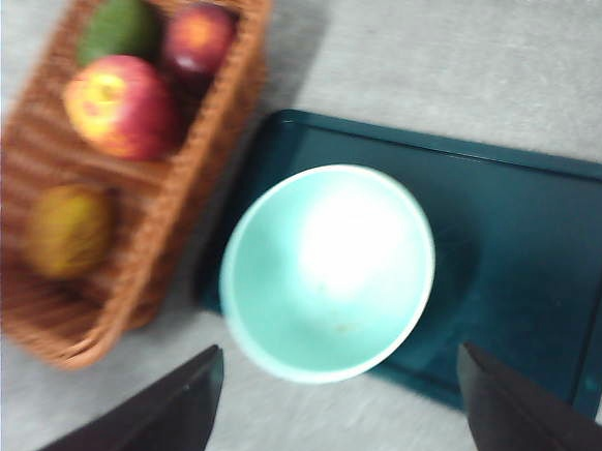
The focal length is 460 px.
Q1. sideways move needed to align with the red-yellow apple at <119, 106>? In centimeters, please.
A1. Left by 15.0 centimeters

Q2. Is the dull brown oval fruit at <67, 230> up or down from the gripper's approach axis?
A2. Down

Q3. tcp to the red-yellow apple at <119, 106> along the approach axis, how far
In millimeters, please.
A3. 228 millimeters

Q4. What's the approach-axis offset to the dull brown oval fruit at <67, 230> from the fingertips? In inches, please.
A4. 8.0 inches

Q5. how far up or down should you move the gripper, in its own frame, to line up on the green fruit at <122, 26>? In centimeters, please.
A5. Up by 9.9 centimeters

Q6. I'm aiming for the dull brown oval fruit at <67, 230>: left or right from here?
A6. Left

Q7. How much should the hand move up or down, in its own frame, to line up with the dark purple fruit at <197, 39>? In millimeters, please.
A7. Up by 88 millimeters

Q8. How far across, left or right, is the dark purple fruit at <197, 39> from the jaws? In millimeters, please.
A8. Left by 98 millimeters

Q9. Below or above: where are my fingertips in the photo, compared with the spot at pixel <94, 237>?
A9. Below

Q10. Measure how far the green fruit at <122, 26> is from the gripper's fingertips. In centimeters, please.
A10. 34.1 centimeters

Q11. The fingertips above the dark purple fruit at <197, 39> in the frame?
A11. No

